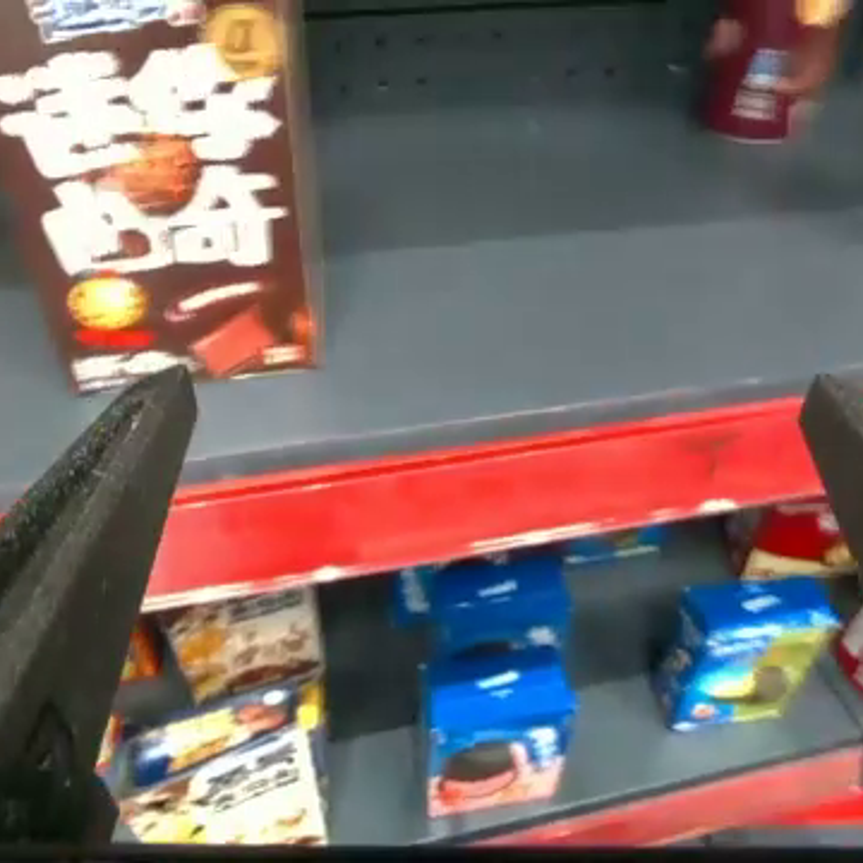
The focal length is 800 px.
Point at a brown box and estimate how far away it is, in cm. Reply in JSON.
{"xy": [130, 99], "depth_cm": 22.3}
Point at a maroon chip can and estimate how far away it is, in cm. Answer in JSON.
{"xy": [775, 39], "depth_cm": 43.0}
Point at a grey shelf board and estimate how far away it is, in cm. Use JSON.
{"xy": [598, 267], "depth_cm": 36.7}
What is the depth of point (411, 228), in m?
0.386
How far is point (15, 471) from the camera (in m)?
0.263
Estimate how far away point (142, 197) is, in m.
0.242
